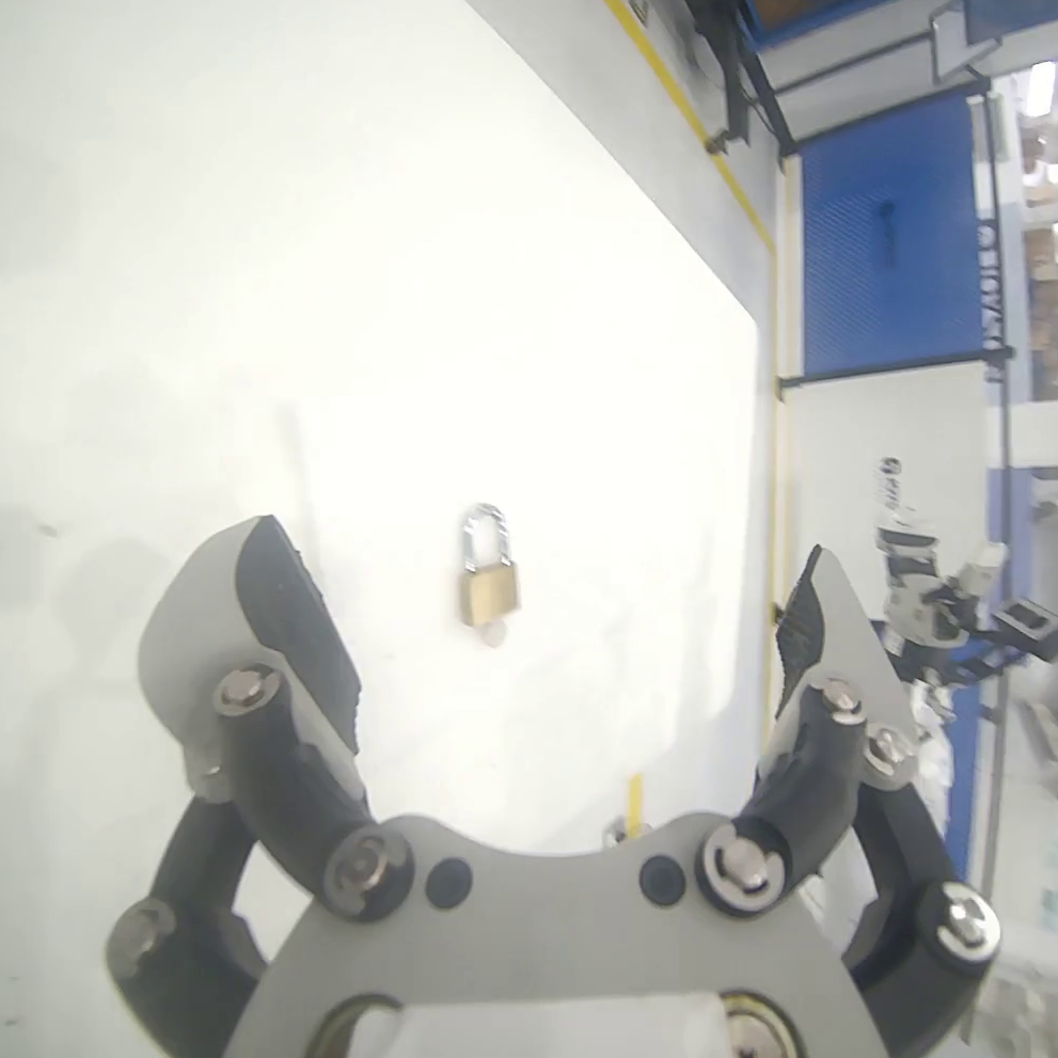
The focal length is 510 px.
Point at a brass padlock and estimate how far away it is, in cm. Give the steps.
Position in the image: (487, 589)
Opposite edges: (489, 505), (489, 622)
Size in the image = 622 - 505 = 117 px
Physical size ≈ 7.9 cm
Depth = focal length * physical size / size in the image = 510 * 7.9 / 117 = 34.4 cm
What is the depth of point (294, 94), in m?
0.228
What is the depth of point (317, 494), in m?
0.251
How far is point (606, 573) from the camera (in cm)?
47.4
